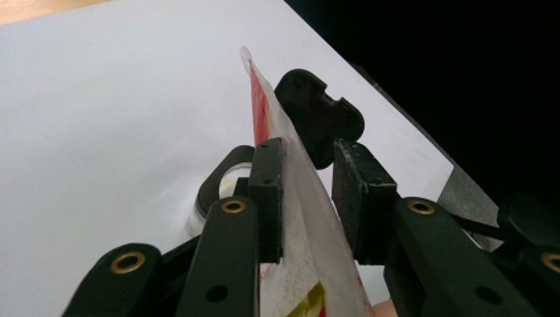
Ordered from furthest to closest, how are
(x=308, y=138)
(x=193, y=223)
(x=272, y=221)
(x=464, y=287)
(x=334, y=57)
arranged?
(x=334, y=57), (x=193, y=223), (x=308, y=138), (x=272, y=221), (x=464, y=287)

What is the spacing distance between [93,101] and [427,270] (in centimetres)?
34.2

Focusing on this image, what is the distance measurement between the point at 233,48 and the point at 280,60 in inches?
2.87

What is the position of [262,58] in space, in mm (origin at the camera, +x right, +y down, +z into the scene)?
(-26, -147, 421)

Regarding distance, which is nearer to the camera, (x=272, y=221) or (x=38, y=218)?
(x=272, y=221)

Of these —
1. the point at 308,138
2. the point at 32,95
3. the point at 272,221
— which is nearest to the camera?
the point at 272,221

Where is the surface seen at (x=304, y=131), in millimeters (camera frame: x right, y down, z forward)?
(19, -21, 224)

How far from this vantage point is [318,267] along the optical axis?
7.3 centimetres

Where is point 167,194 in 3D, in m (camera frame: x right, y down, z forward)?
(-0.113, 0.036, 0.286)

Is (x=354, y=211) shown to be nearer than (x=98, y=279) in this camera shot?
No

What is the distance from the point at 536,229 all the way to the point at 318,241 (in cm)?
42.6

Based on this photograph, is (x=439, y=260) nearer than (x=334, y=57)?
Yes

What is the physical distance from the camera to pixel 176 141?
0.315 m

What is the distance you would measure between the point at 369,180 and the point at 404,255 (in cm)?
2.1

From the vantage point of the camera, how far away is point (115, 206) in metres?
0.263

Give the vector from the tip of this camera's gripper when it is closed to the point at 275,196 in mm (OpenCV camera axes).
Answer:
(-11, 3, -35)

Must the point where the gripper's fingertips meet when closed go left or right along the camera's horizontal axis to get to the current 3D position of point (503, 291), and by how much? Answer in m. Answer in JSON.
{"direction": "right", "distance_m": 0.030}

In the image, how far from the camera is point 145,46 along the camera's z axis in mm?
355

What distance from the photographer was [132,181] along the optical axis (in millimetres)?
279

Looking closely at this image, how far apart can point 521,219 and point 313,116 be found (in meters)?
0.331

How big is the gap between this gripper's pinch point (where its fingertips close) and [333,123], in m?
0.108

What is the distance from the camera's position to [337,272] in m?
0.072

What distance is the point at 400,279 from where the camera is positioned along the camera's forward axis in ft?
0.241

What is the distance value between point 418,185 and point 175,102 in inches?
13.83

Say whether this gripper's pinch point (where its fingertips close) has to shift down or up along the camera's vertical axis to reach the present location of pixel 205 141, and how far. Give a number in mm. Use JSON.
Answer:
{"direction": "up", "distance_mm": 27}

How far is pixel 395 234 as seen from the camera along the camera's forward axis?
7.5 cm

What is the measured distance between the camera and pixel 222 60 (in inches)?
15.42
